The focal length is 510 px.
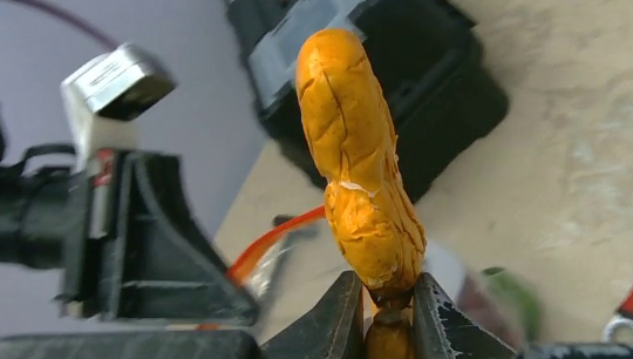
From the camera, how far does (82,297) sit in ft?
1.012

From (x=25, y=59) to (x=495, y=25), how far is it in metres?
0.590

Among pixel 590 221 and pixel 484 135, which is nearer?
pixel 590 221

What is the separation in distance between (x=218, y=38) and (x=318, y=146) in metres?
0.746

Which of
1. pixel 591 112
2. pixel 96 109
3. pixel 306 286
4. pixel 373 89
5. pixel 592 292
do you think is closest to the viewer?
pixel 373 89

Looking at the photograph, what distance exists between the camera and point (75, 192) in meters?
0.311

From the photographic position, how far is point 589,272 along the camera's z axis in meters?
0.390

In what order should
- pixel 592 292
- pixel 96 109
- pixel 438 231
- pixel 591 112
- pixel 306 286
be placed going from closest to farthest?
pixel 96 109 < pixel 592 292 < pixel 591 112 < pixel 438 231 < pixel 306 286

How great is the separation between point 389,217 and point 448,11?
1.302 feet

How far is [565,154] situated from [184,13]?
580mm

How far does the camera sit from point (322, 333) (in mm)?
91

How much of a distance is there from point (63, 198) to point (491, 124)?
39.0cm

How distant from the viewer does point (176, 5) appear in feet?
2.513

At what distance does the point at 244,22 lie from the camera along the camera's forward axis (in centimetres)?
58.5

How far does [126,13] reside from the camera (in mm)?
737

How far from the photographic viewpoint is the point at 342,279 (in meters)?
0.129

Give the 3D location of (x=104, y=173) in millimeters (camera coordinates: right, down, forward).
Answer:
(-117, -4, 308)

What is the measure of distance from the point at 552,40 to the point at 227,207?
57.4cm

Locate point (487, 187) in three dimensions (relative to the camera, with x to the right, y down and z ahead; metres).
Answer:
(0.174, 0.008, 0.501)

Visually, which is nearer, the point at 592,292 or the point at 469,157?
the point at 592,292

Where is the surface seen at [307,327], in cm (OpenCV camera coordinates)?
(-0.1, 2.7, 9.4)

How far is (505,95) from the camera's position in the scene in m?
0.516

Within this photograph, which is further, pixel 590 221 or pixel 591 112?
pixel 591 112
